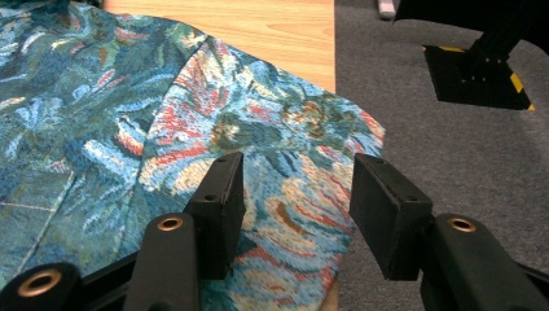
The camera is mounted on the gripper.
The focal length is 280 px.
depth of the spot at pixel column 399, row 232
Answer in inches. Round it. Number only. 3
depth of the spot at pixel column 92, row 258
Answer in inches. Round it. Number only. 4
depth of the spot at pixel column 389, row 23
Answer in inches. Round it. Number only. 49
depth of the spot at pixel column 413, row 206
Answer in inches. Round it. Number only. 3
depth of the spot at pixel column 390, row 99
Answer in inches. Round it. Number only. 39
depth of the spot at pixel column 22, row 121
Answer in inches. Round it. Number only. 5
